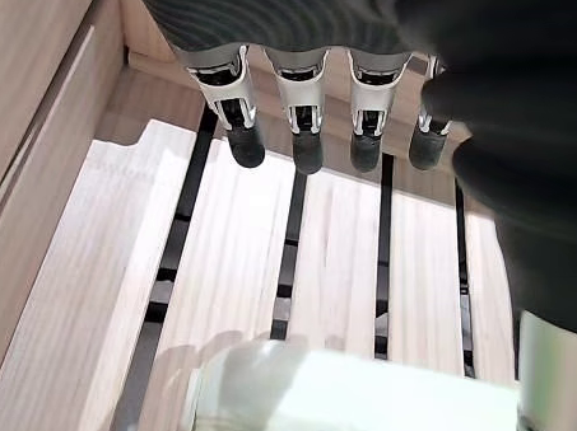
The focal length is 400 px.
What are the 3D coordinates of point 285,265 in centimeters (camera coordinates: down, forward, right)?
(4.0, 31.6, -0.2)

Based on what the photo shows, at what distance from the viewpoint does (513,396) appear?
0.801 feet

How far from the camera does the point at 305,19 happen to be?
7.9 cm

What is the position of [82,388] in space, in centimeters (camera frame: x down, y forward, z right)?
(10.3, 24.5, -12.0)

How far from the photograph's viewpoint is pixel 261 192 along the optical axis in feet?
1.112

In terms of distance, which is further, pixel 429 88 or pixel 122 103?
pixel 122 103

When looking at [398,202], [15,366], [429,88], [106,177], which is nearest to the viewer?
[429,88]

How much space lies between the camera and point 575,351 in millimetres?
63

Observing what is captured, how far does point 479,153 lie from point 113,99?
12.35 inches

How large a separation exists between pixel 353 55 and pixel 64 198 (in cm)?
22.1

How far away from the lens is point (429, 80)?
0.070 m

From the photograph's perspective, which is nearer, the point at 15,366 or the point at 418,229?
the point at 15,366

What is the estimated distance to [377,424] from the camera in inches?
8.51

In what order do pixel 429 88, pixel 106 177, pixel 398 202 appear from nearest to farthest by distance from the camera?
pixel 429 88 → pixel 106 177 → pixel 398 202

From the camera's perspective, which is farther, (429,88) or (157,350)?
(157,350)

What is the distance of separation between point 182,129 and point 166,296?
0.446 ft

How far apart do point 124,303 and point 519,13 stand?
0.903 feet

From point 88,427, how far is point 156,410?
0.117 ft

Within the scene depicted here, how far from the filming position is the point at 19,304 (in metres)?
0.242

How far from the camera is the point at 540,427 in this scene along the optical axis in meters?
0.074

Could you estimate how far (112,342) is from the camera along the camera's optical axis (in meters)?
0.261

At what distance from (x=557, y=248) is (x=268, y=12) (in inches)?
2.60

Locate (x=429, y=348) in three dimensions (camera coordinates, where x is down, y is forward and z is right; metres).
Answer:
(0.113, 0.315, 0.119)
